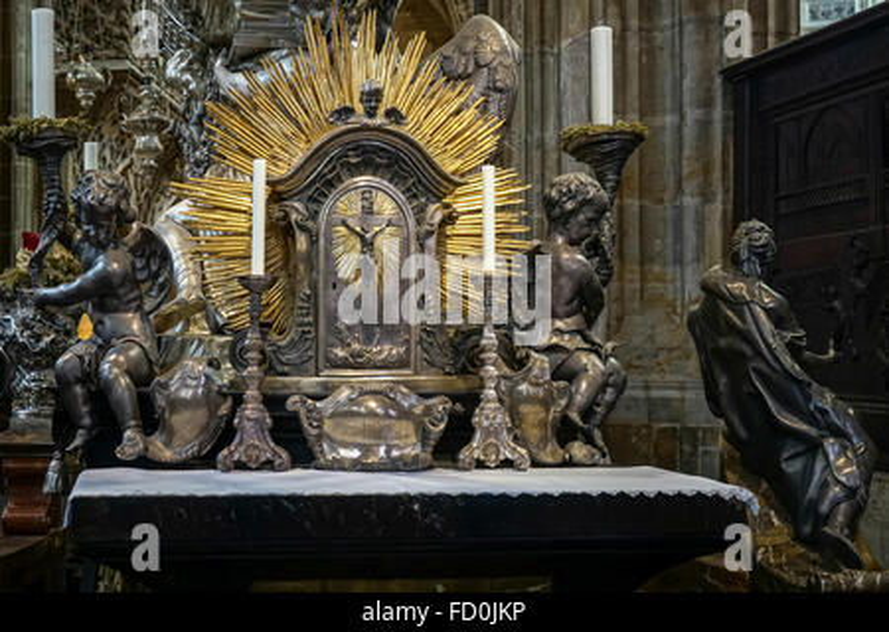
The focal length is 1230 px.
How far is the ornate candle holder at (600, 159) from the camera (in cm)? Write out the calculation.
Opposite edges: (559, 136), (647, 136)
True span: about 29.6 cm
Span in the image = 647 - 559 = 88 px
Distance = focal length * true span / span in the image = 1230 * 29.6 / 88 = 413.7 cm
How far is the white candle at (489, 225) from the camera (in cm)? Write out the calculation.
Opposite edges: (488, 164), (489, 272)
True span: about 31.3 cm
Span in the image = sqrt((489 - 488)^2 + (272 - 164)^2) = 108 px
Distance = focal length * true span / span in the image = 1230 * 31.3 / 108 = 356.5 cm
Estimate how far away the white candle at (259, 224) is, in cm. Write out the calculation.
Opposite edges: (259, 159), (257, 276)
True span: about 32.7 cm
Span in the image = sqrt((259 - 257)^2 + (276 - 159)^2) = 117 px
Distance = focal length * true span / span in the image = 1230 * 32.7 / 117 = 343.8 cm
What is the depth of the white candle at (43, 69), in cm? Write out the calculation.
Opposite edges: (42, 7), (43, 117)
True span: about 35.8 cm
Span in the image = sqrt((43 - 42)^2 + (117 - 7)^2) = 110 px
Distance = focal length * true span / span in the image = 1230 * 35.8 / 110 = 400.3 cm
